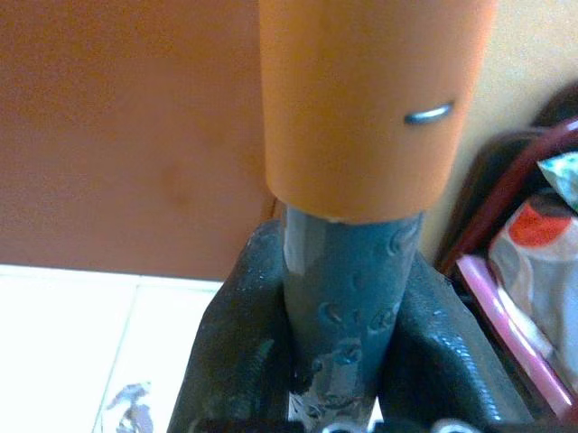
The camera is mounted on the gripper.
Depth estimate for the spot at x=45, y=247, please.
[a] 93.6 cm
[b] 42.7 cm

a

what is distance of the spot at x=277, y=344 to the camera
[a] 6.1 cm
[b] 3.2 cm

a

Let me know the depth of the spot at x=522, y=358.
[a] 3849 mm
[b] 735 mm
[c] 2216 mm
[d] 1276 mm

b

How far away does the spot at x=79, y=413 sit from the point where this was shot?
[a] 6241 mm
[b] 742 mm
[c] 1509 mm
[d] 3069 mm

b

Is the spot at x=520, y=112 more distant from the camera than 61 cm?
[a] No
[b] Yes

b

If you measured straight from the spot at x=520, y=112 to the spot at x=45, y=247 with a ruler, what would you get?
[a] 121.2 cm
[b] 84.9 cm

a

